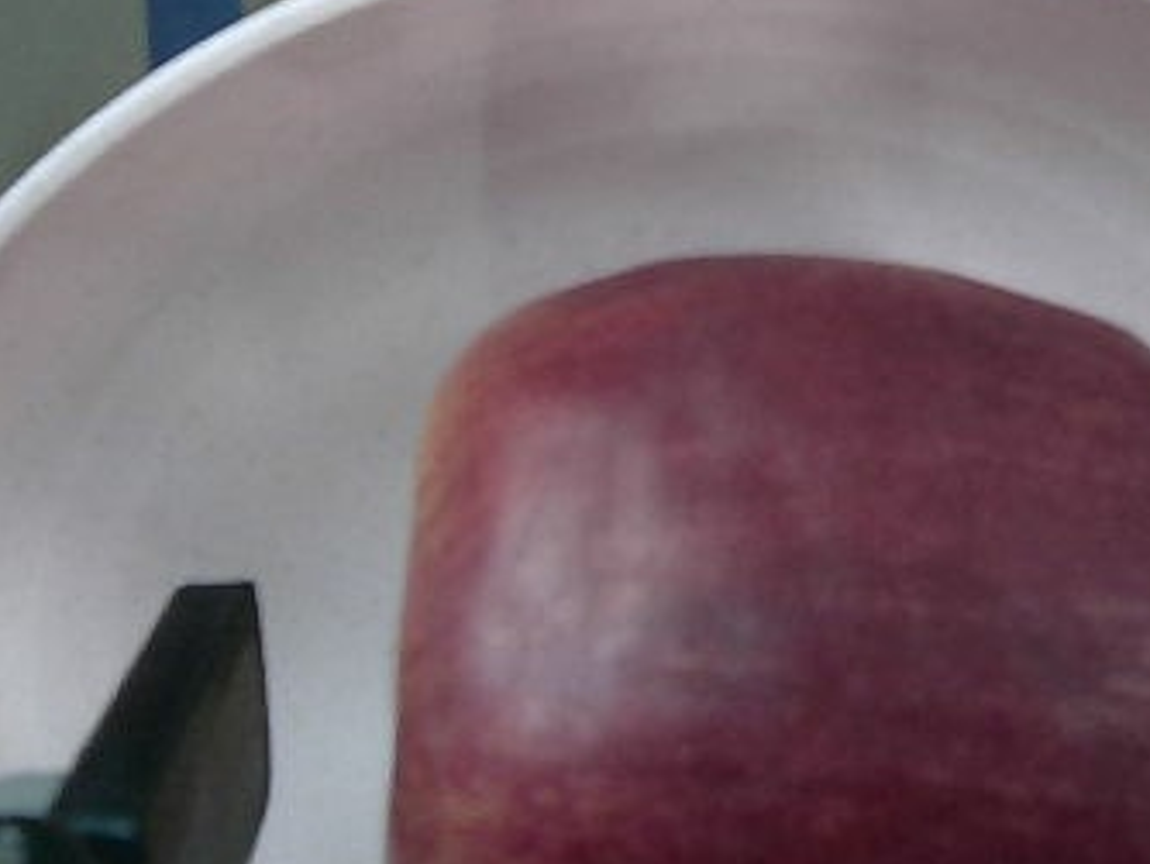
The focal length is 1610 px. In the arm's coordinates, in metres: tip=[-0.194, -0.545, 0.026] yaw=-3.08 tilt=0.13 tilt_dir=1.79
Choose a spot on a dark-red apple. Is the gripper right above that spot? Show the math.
Dark-red apple: pixel (848, 703)
Where the gripper would land: (726, 491)
Offset right in the picture ≈ 0.004 m
Offset up in the picture ≈ 0.026 m (measured parallel to the ground, though from here the point appears below the landing spot)
Picture right, in the arm's axes = (cos(yaw), sin(yaw)) = (cos(-3.08), sin(-3.08)) = (-0.998, -0.062)
Picture up, in the arm's axes = (-sin(yaw), cos(yaw)) = (0.062, -0.998)
Move = offset right × picture right + offset up × picture up = 0.004 × (-0.998, -0.062) + 0.026 × (0.062, -0.998) = (-0.002, -0.026) m
New position = tip + move = (-0.194, -0.545) + (-0.002, -0.026) = (-0.196, -0.571) m
Length of the move = √((-0.002)² + (-0.026)²) = 0.026 m
Lined up (within 0.02 m)? 0.026 ≥ 0.02, so no
